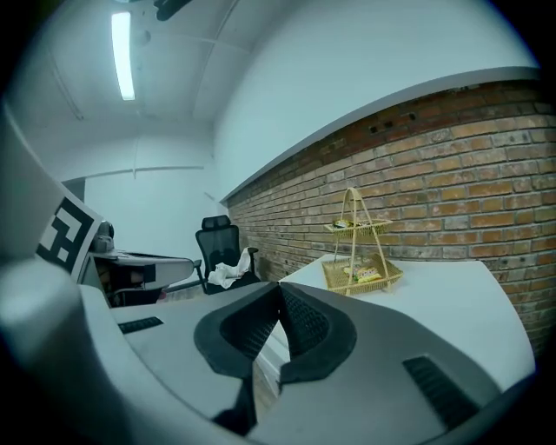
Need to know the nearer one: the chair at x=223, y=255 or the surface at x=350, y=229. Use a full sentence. Of the chair at x=223, y=255 and the surface at x=350, y=229, nearest the camera position is the surface at x=350, y=229.
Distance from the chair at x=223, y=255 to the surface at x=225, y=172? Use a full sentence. A straight line from the surface at x=225, y=172 to the chair at x=223, y=255 would be 1.104 m long.
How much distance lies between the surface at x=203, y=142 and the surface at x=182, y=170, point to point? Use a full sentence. The surface at x=182, y=170 lies at a distance from the surface at x=203, y=142 of about 0.695 m.
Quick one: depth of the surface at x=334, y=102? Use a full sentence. The camera is separated from the surface at x=334, y=102 by 0.462 m.
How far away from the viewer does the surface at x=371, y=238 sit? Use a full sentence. The camera is separated from the surface at x=371, y=238 by 0.569 m.
